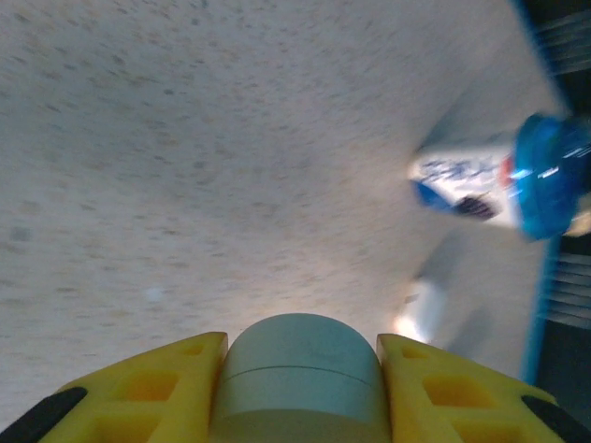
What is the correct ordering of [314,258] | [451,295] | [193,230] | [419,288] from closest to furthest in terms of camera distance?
[193,230] → [314,258] → [419,288] → [451,295]

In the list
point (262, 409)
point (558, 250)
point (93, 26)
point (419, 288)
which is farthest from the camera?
point (558, 250)

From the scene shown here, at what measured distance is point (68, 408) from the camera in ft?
0.184

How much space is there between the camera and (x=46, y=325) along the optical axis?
0.156 metres

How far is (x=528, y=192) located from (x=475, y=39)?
0.751 feet

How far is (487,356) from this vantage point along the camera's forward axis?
491 millimetres

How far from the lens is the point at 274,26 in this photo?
21.9cm

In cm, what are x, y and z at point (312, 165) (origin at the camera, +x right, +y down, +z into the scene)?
(1.2, -3.8, 25.0)

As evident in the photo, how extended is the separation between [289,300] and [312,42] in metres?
0.173

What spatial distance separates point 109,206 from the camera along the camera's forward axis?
0.169 metres

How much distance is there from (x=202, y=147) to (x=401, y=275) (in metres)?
0.221

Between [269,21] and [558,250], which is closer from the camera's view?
[269,21]

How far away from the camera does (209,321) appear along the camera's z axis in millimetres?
208

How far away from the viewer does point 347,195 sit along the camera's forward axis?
0.276 meters

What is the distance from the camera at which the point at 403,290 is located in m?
0.338

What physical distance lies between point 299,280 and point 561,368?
627 mm

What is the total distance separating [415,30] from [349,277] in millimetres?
222

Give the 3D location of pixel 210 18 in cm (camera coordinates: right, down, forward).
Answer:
(-4.5, -10.8, 19.2)

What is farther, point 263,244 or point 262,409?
point 263,244

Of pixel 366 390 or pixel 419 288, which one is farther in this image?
pixel 419 288

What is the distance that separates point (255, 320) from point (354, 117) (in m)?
0.163

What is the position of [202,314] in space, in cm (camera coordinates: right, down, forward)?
(-5.2, 5.2, 20.5)

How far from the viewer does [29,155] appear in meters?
0.147
